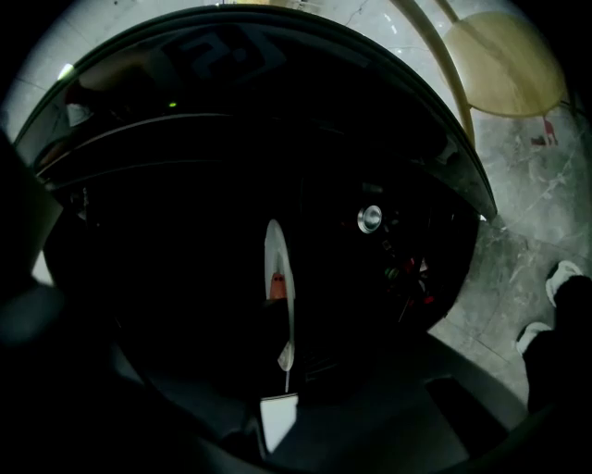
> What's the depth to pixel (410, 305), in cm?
30.4
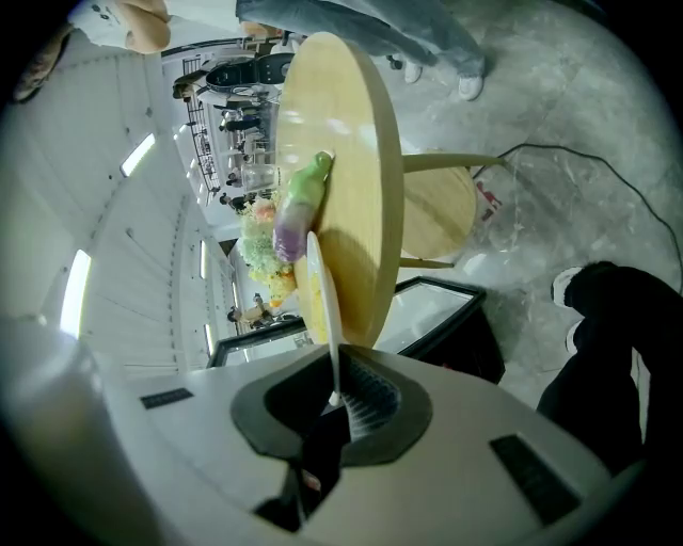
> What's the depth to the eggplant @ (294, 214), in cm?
14.2
